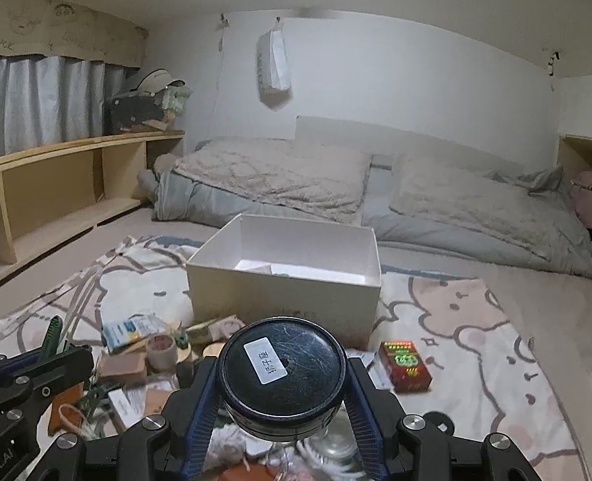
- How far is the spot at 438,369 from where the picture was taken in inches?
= 15.8
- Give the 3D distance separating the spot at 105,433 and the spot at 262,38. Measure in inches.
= 57.7
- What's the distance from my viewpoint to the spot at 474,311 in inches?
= 22.4
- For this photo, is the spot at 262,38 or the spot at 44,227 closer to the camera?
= spot at 44,227
